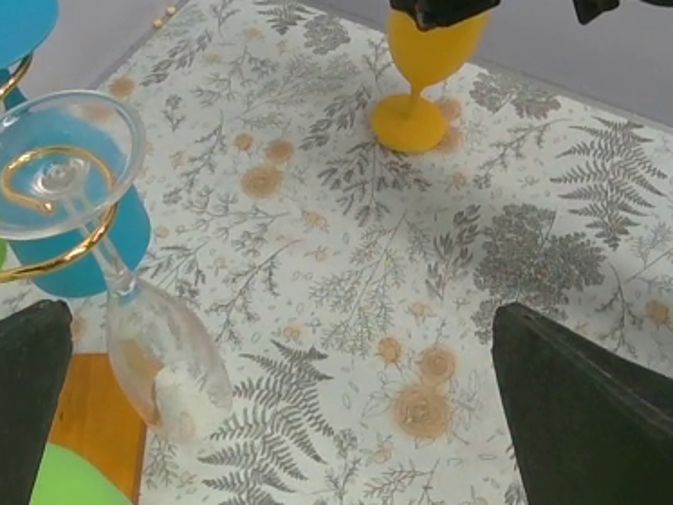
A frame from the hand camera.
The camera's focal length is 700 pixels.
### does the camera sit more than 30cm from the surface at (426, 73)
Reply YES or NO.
YES

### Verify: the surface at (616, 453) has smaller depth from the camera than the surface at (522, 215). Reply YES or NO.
YES

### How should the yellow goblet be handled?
Grip it gently around the stem or bowl and keep it upright so it doesn't tip over.

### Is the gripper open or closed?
Open

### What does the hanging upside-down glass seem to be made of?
Clear glass or plastic

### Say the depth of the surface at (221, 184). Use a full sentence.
Along the camera's viewing axis, the surface at (221, 184) is 67.2cm out.

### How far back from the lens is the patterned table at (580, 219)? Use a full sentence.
The patterned table at (580, 219) sits 64.0cm from the camera.

